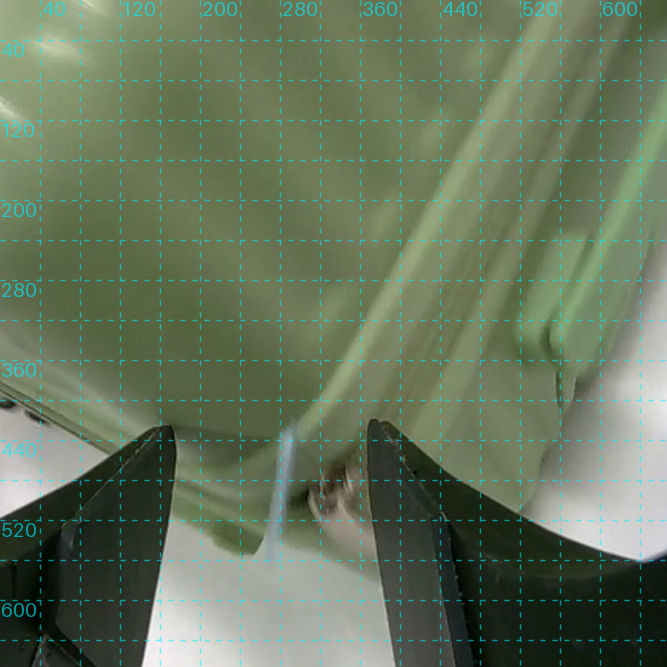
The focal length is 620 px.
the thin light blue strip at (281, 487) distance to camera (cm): 16.6
